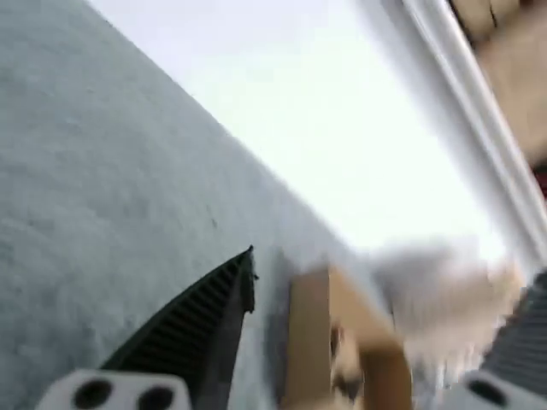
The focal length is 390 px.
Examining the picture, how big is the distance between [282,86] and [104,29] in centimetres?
19.1

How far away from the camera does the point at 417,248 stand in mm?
637

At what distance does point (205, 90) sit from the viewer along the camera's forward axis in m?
0.444

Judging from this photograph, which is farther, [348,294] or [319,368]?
[348,294]

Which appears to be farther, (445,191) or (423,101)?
(445,191)

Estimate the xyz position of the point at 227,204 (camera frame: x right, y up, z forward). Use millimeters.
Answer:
(-46, 1, 388)

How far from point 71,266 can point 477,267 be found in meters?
0.657

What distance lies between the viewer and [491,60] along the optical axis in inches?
18.26

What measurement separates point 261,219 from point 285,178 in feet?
0.391

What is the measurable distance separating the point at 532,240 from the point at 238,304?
681mm

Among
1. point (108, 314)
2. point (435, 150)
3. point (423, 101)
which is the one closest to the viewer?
point (108, 314)

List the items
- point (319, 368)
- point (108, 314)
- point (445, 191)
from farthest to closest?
point (445, 191) → point (319, 368) → point (108, 314)

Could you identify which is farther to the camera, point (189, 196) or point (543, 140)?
point (543, 140)

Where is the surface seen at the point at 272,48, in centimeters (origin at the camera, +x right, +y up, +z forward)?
(-0.2, 17.1, 41.8)

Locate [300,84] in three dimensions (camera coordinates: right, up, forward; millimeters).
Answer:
(31, 140, 446)

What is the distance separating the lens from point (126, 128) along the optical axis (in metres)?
0.321

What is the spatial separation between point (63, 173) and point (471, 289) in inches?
22.51

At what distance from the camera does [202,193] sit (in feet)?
1.186

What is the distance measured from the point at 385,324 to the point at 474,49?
33.9 centimetres

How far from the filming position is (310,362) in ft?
1.033

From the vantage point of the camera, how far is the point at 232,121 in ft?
1.547

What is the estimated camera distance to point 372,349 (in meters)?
0.455

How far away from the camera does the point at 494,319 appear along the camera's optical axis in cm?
56.7
